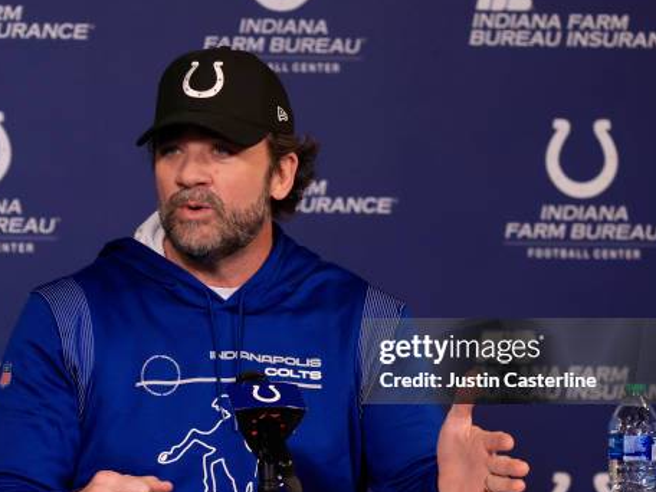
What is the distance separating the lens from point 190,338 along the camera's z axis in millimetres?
5891

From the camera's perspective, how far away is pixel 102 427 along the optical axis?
5700 mm

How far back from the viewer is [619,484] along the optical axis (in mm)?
6358

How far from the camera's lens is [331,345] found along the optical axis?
237 inches

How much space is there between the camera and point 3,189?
843 centimetres

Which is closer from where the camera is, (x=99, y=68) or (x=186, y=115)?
(x=186, y=115)

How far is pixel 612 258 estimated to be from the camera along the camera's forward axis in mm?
8582

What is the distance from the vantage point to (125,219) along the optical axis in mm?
8431

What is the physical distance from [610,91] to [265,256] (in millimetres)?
2630

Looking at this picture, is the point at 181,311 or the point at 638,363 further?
the point at 638,363

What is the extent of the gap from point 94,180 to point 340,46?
775 millimetres

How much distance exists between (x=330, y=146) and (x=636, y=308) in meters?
0.95

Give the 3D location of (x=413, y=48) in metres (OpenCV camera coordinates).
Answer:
(0.24, -0.54, 8.60)

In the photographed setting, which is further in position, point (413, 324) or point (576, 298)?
point (576, 298)

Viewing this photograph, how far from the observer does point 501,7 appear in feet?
28.4

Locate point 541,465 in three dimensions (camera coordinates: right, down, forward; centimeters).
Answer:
(57, 59, 839)

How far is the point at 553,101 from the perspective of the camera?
8.65 meters

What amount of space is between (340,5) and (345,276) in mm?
2376

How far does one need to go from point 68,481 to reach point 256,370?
1.38 ft

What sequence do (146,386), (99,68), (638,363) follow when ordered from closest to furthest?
(146,386) < (638,363) < (99,68)

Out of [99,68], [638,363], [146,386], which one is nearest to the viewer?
[146,386]

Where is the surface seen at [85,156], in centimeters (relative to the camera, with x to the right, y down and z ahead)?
(-66, -24, 844)

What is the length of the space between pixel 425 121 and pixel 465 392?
3874 mm
